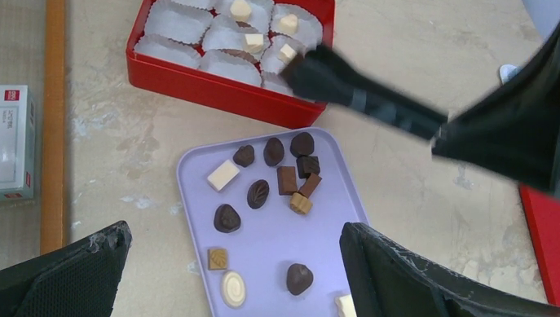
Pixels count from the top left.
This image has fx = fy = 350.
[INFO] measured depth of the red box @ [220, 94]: 0.43 metres
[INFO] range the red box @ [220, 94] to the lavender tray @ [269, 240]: 0.19 metres
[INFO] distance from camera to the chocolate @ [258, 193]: 0.41 metres
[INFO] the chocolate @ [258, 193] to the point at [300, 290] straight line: 0.12 metres
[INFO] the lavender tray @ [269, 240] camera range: 0.41 metres
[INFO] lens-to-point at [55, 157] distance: 0.35 metres
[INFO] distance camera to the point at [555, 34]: 0.20 metres
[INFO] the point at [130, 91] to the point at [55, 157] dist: 0.12 metres
